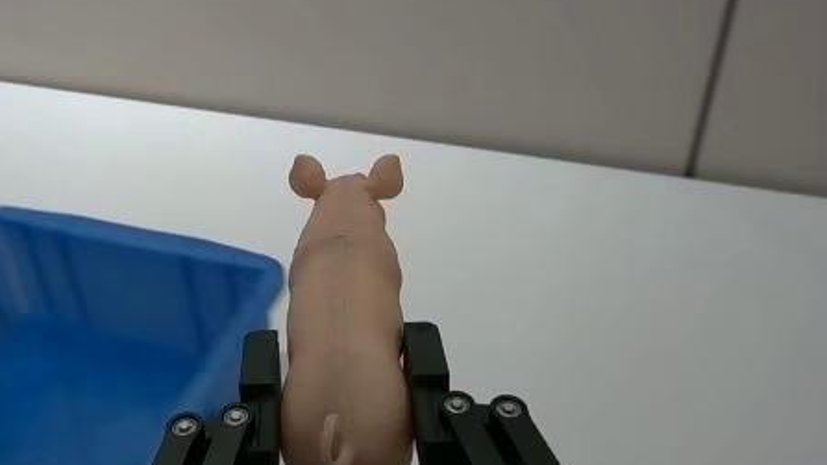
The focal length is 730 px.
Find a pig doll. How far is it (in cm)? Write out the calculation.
Position in the image: (346, 401)
Edges: (289, 328), (400, 328)
Size in the image = 400 - 289 = 111 px
True size ≈ 2.5 cm
Depth = focal length × true size / size in the image = 730 × 2.5 / 111 = 16.4 cm
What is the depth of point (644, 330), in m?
0.383
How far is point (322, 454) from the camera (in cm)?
14.8
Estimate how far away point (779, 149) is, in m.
0.471
